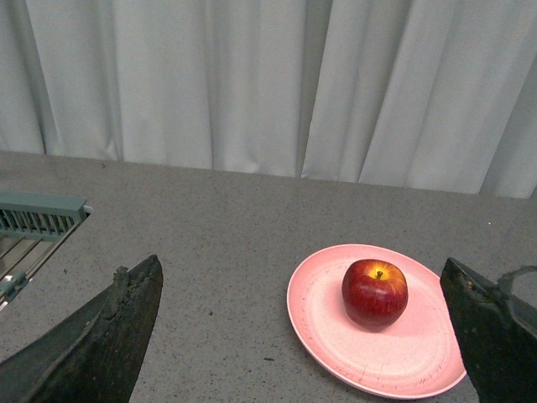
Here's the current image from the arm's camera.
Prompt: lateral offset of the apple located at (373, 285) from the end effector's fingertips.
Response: 111 millimeters to the right

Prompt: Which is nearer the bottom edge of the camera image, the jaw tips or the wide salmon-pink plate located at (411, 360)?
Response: the wide salmon-pink plate located at (411, 360)

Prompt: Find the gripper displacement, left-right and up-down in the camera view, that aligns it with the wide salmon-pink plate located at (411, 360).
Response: 154 millimeters to the right / 275 millimeters down

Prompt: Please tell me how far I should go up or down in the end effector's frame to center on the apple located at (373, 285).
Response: 203 millimeters down

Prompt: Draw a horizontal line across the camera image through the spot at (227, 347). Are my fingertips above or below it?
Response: above

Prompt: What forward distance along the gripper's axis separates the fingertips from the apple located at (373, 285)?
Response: 207 millimeters

